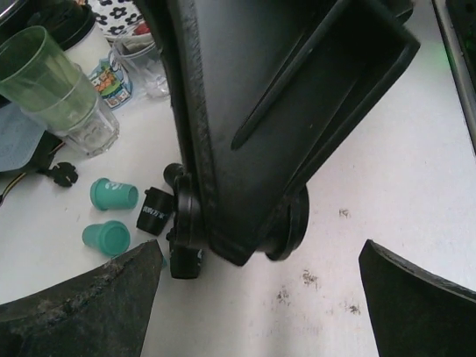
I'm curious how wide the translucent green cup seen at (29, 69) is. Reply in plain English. It's about 71 millimeters across.
